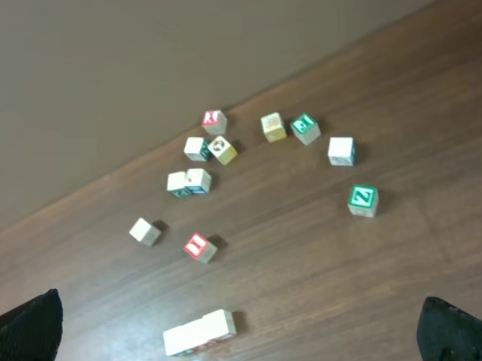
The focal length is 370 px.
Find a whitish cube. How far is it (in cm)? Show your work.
Pixel: (145, 232)
Endpoints: (133, 225), (156, 241)
Size in the image = sqrt((156 - 133)^2 + (241 - 225)^2) = 28 px
True size ≈ 4.3 cm
Distance from the camera = focal length * true size / size in the image = 370 * 4.3 / 28 = 56.8 cm
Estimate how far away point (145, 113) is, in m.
0.628
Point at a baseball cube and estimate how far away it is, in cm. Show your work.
Pixel: (363, 195)
Endpoints: (361, 214), (366, 185)
Size in the image = sqrt((366 - 361)^2 + (214 - 185)^2) = 29 px
True size ≈ 3.8 cm
Distance from the camera = focal length * true size / size in the image = 370 * 3.8 / 29 = 48.5 cm
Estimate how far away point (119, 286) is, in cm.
59.1
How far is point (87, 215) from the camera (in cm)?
68.9
